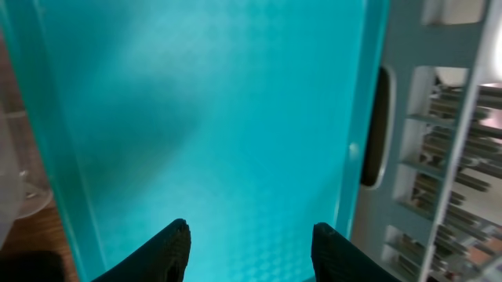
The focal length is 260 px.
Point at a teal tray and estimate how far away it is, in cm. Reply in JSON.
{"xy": [198, 98], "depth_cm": 21.3}
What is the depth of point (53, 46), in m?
0.162
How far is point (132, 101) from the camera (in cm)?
19.3
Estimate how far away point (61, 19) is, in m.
0.160
